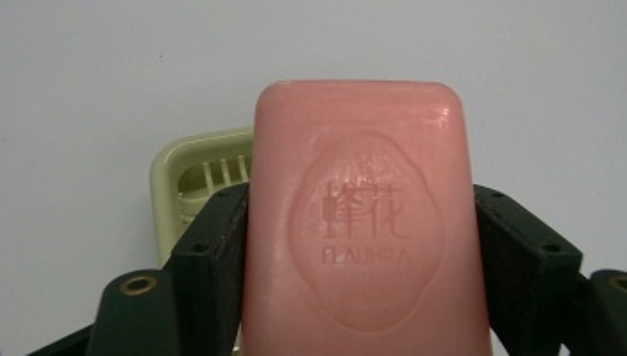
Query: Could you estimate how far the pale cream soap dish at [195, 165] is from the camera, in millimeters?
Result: 188
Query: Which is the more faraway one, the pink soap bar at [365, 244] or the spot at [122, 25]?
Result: spot at [122, 25]
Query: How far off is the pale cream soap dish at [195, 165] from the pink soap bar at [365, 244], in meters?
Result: 0.130
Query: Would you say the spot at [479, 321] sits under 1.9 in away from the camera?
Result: No.
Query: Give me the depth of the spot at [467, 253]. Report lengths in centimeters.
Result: 8.0
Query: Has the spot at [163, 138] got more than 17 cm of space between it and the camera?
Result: Yes.
